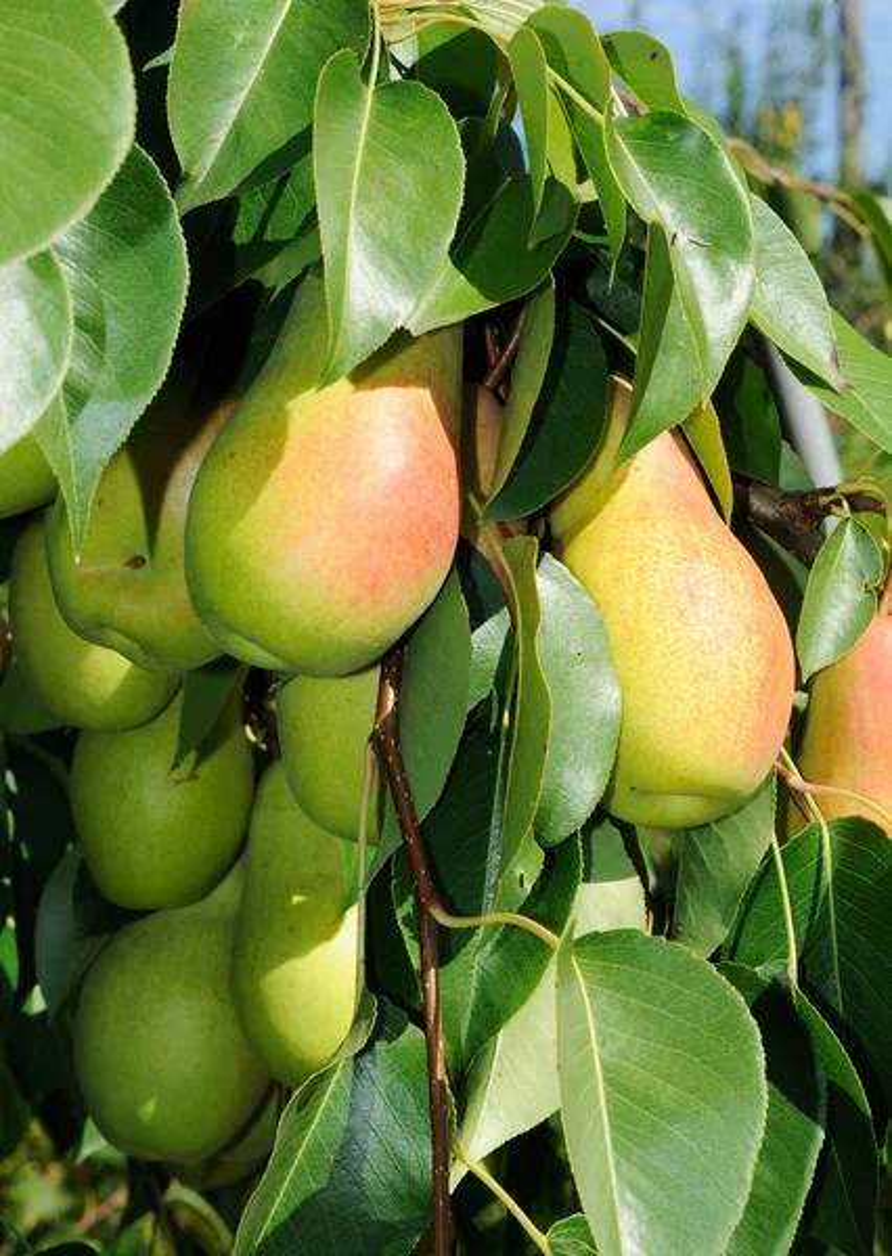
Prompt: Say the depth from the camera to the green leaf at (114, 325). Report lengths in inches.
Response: Looks like 21.1 in.

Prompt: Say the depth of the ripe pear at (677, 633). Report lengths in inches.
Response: Looks like 24.8 in.

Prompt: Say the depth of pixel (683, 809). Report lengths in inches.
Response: Looks like 25.4 in.

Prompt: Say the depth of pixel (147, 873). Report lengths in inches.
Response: Looks like 31.8 in.

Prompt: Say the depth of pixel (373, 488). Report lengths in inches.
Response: Looks like 23.5 in.

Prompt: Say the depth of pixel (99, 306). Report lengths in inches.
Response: Looks like 21.1 in.

